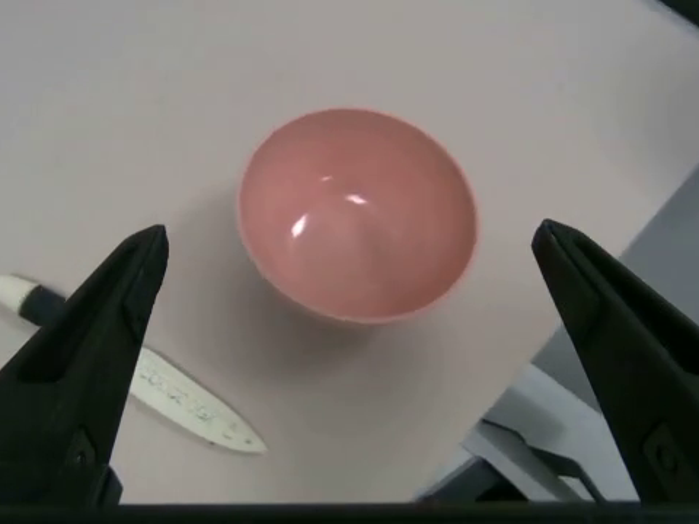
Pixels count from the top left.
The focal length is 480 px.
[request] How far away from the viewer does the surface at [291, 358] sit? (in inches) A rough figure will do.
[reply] 13 in
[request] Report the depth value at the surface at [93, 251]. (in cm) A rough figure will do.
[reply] 33 cm
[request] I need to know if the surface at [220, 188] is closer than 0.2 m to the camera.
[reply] No
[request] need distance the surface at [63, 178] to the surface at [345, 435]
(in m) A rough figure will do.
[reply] 0.29 m
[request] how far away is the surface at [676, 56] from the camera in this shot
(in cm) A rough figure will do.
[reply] 53 cm
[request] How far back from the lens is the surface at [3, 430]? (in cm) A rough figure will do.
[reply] 7 cm
